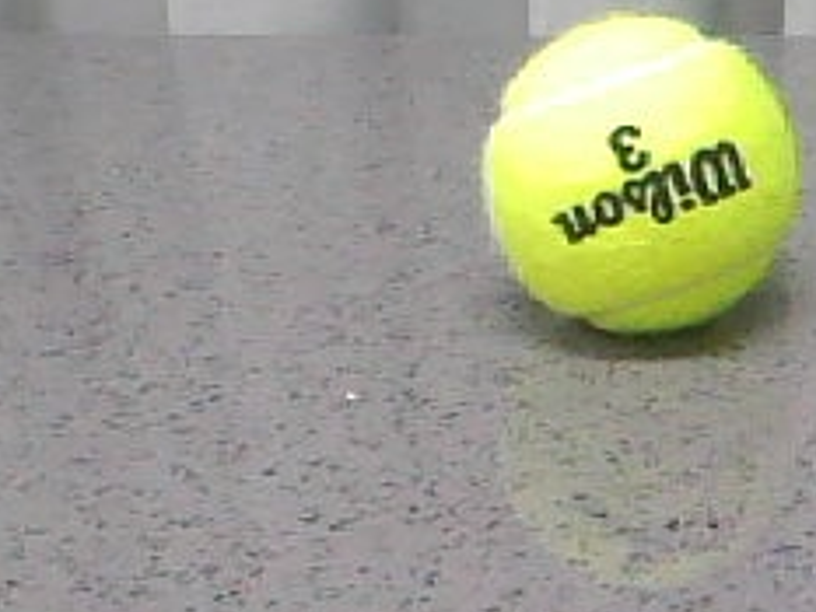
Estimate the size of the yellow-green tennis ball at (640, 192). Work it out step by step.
True span ≈ 7.0 cm
Endpoints: (640, 15), (640, 330)
Apparent span = 330 - 15 = 315 px
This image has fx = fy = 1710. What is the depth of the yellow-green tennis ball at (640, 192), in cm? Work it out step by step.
Depth = focal length × true span / apparent span = 1710 × 7.0 / 315 = 38.0 cm
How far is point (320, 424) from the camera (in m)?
0.36
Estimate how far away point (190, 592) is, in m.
0.30
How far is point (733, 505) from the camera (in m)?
0.33
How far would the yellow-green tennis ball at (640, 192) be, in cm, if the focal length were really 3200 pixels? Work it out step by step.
Depth = focal length × true span / apparent span = 3200 × 7.0 / 315 = 71.1 cm
